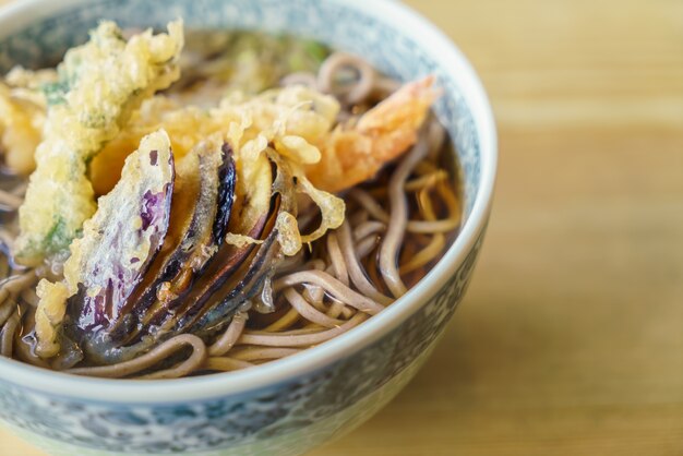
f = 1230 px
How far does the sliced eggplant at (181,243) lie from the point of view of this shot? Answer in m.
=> 0.369
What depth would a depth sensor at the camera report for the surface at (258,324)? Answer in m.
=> 0.389
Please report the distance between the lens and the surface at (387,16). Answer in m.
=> 0.463
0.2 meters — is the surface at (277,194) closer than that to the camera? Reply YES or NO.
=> NO.
